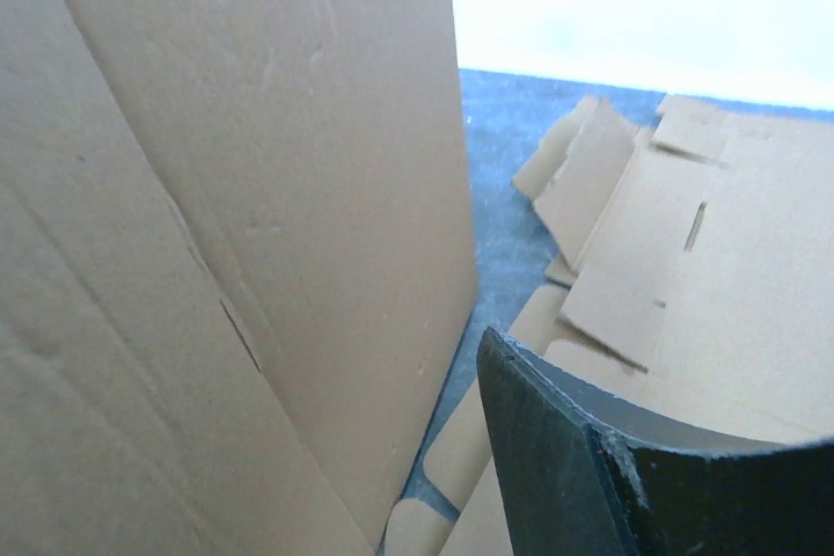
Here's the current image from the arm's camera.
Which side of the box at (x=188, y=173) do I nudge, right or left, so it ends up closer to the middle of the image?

left

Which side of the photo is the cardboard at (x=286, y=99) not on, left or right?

right

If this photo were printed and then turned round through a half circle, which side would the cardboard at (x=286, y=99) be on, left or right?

right

